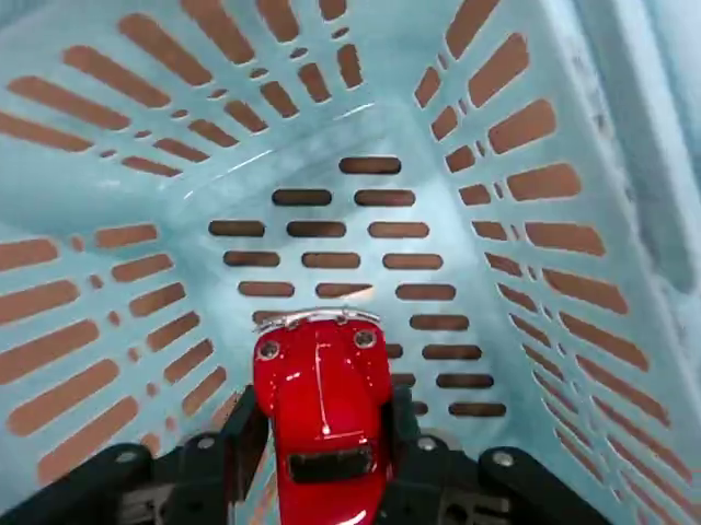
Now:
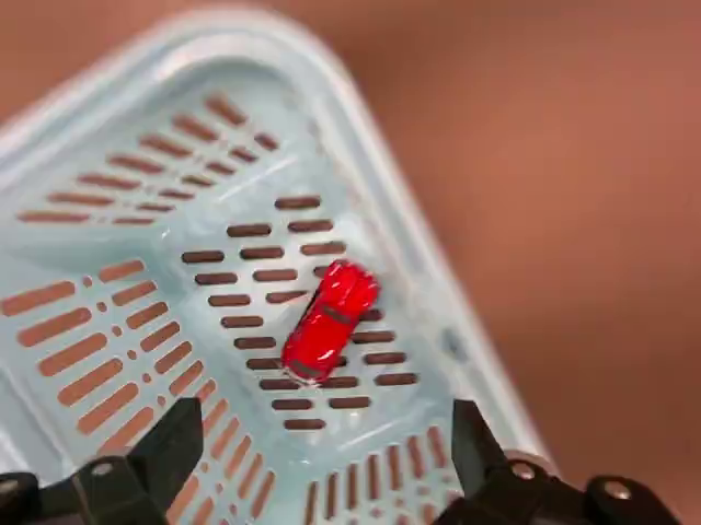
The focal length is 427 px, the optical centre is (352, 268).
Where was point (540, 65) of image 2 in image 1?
out of view
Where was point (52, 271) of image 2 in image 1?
[23, 222]
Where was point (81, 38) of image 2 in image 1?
out of view
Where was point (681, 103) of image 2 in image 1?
out of view
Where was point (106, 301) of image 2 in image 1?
[103, 274]
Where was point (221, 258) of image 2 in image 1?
[262, 232]
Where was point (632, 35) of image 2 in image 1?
out of view
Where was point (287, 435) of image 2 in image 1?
hidden
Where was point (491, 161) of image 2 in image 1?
hidden
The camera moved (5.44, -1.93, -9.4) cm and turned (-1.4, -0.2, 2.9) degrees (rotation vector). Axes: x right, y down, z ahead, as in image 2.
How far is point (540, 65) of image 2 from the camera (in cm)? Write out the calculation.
Same point in image 1: out of view, so can't triangulate
Depth: about 33.2 cm
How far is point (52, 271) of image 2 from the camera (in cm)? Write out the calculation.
Same point in image 1: (23, 222)
Lens distortion: small
Without the rotation = (23, 222) rotated by (1.4, 0.2, -2.9) degrees = (22, 228)
Shift in y = 228 - 271 = -43 px
Pixels from centre = 228 - 268 = -40 px
Depth = (focal length * move down - pixels from centre * move ahead) / shift = (427 * (-1.93) - (-40) * (-9.4)) / (-43) = (-824.11 - 376) / (-43) = -1200.11 / (-43) = 27.9 cm
